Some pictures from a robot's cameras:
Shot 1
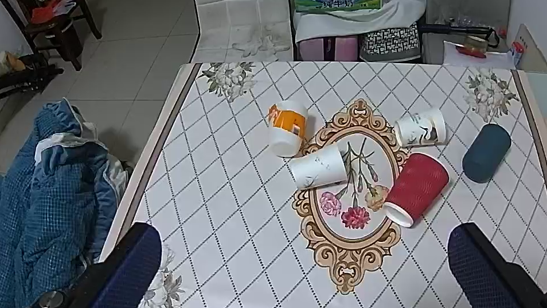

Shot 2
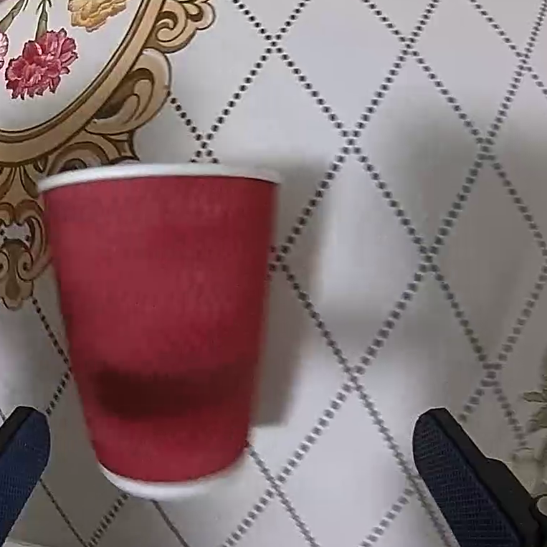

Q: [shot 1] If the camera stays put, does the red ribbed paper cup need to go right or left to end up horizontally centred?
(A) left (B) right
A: A
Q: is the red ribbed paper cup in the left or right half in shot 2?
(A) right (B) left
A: B
